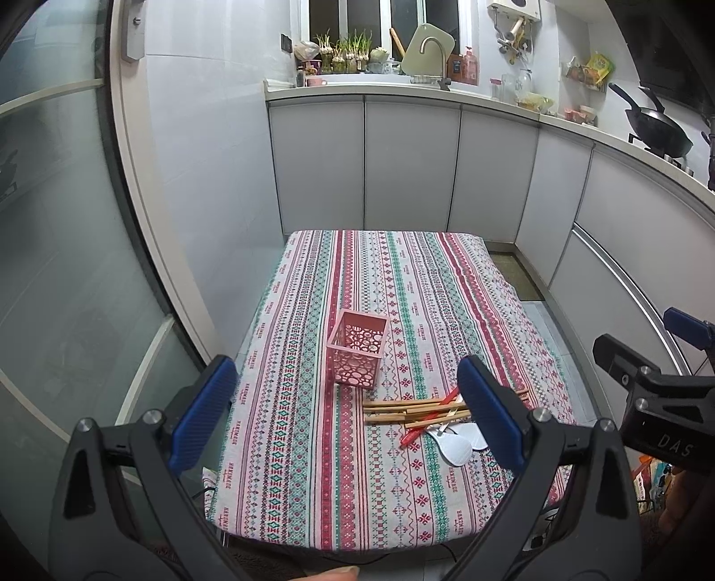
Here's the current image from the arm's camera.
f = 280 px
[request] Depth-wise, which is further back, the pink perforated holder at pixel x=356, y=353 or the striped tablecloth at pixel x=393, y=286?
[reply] striped tablecloth
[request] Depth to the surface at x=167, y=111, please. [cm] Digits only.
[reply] 38.4
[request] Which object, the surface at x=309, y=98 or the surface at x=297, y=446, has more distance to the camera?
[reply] surface at x=309, y=98
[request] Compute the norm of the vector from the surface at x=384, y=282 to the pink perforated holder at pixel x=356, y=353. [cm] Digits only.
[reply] 29.7
